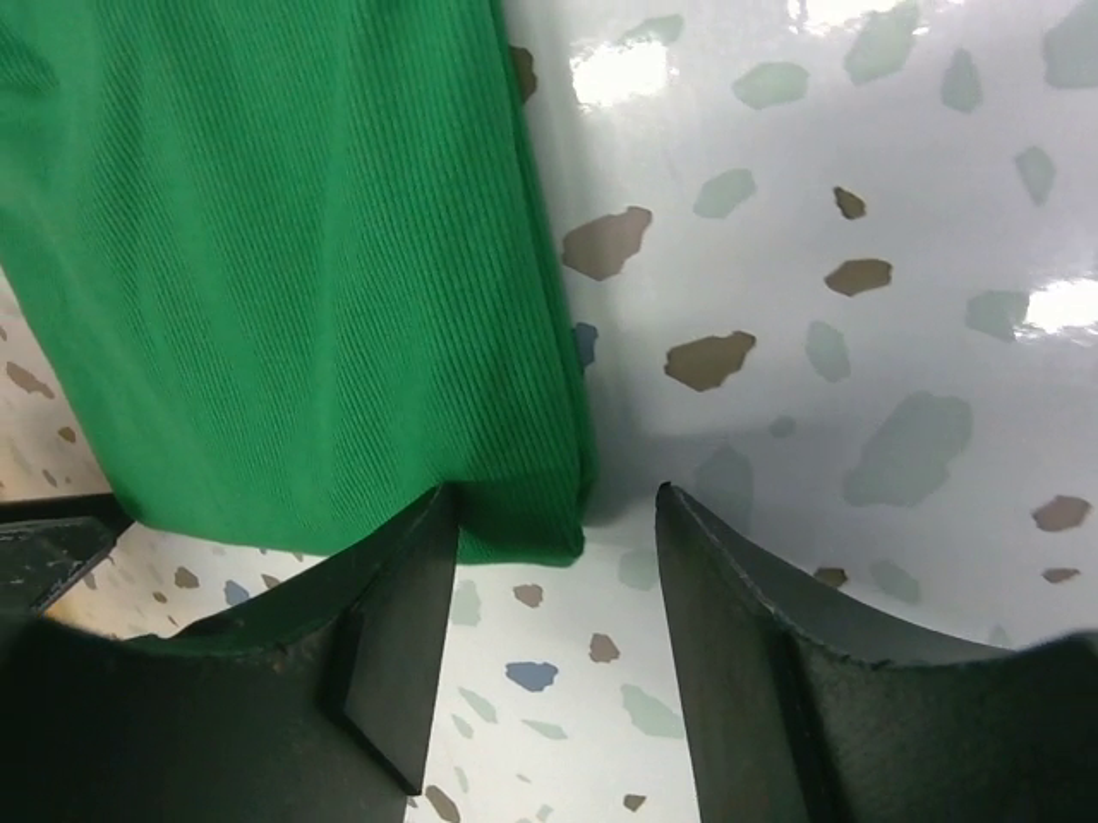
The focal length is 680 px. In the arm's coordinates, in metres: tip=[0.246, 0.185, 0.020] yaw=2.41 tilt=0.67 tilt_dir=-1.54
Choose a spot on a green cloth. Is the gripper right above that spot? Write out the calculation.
Green cloth: pixel (280, 261)
Going straight down, the gripper lands at: (556, 503)
Error right in the image: about -0.068 m
Error up in the image: about 0.048 m
Image right, in the arm's axes = (cos(yaw), sin(yaw)) = (cos(2.41), sin(2.41)) = (-0.744, 0.668)
Image up, in the arm's axes = (-sin(yaw), cos(yaw)) = (-0.668, -0.744)
Move = error right * image right + error up * image up = -0.068 * (-0.744, 0.668) + 0.048 * (-0.668, -0.744) = (0.019, -0.081) m
Goal = tip + move = (0.246, 0.185) + (0.019, -0.081) = (0.265, 0.104) m
Length of the move = sqrt(0.019^2 + (-0.081)^2) = 0.083 m
Lined up (within 0.02 m)? 0.083 >= 0.02, so no
